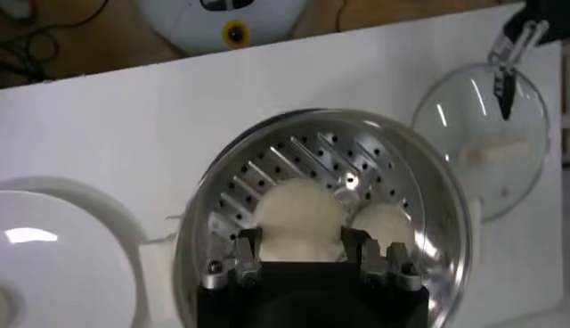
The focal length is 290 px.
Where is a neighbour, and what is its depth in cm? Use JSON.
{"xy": [383, 225], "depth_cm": 32.0}
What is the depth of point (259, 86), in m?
0.454
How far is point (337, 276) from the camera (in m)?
0.153
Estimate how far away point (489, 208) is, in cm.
53.7
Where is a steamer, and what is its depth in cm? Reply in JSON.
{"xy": [419, 191], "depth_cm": 34.8}
